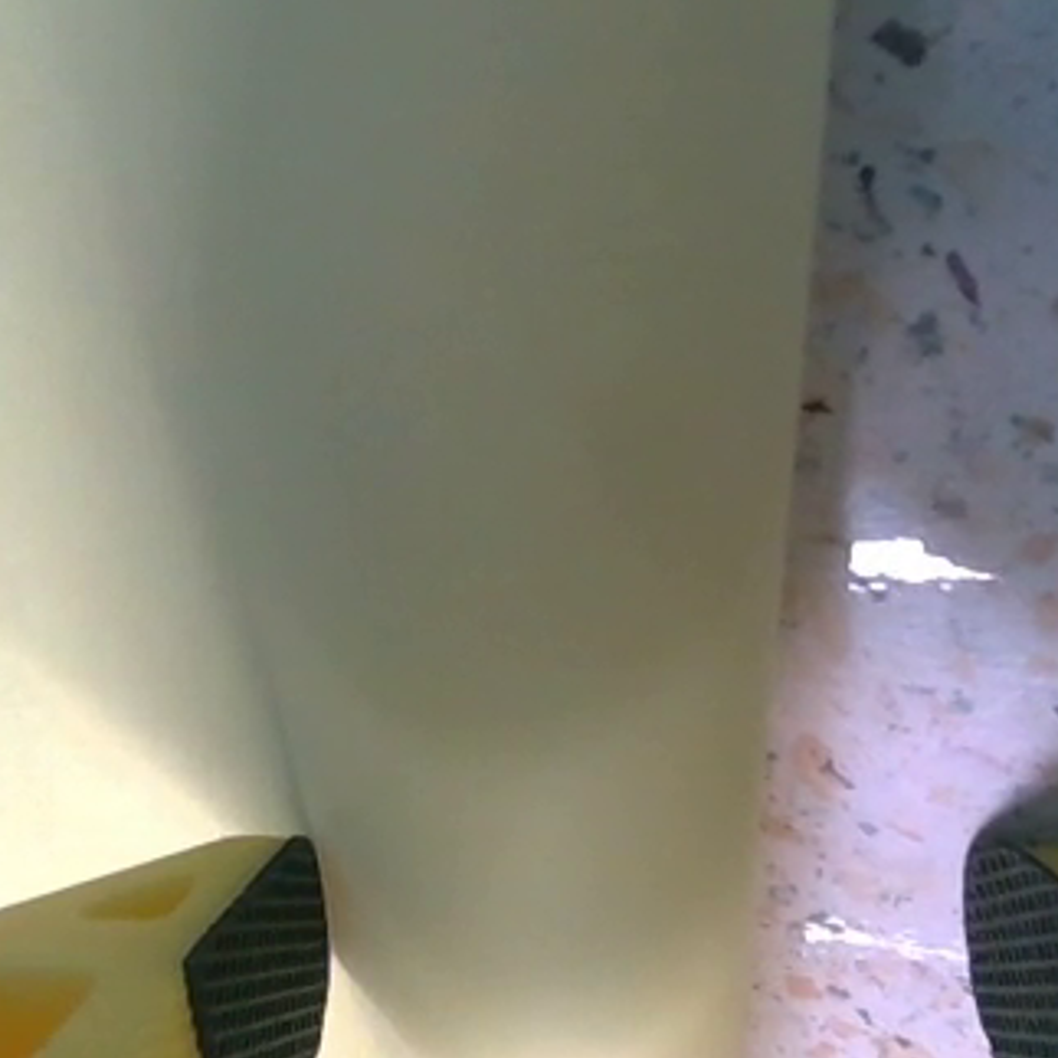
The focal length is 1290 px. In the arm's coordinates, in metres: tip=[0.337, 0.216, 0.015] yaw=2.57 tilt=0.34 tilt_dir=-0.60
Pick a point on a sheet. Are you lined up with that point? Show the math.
Sheet: at (312, 214)
Spot straight below the gripper: (690, 830)
Error right in the picture ≈ -0.025 m
Error up in the picture ≈ 0.047 m
Picture right, in the arm's axes = (cos(yaw), sin(yaw)) = (cos(2.57), sin(2.57)) = (-0.841, 0.541)
Picture up, in the arm's axes = (-sin(yaw), cos(yaw)) = (-0.541, -0.841)
Move = error right * picture right + error up * picture up = -0.025 * (-0.841, 0.541) + 0.047 * (-0.541, -0.841) = (-0.004, -0.053) m
Target = tip + move = (0.337, 0.216) + (-0.004, -0.053) = (0.333, 0.163) m
Length of the move = sqrt((-0.004)^2 + (-0.053)^2) = 0.053 m
Lined up (within 0.02 m)? 0.053 >= 0.02, so no
